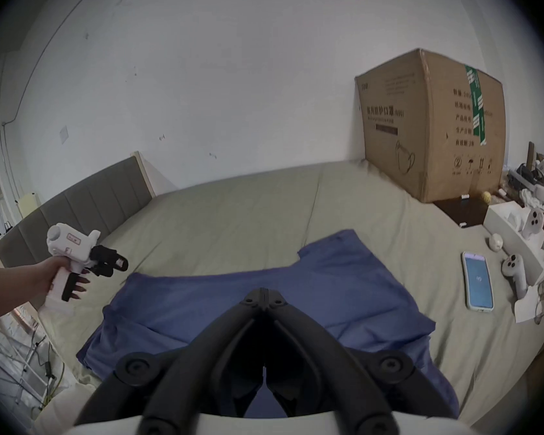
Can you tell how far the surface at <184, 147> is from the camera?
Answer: 106.0 cm.
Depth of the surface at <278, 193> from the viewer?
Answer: 74.1 cm.
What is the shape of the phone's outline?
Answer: The phone is rectangular with rounded corners.
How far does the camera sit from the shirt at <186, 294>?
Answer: 35.0 cm.
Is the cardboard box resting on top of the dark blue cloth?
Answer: No, it is not.
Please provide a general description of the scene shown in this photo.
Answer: The photo shows a bed-like surface with a pale greenish cover and a dark blue cloth spread across it, set against a plain light wall. A cardboard box stands towards the back right, with a phone and various small items nearer the right edge. A hand holding a white and black handheld device reaches in from the left, and black gripper parts occupy the bottom foreground.
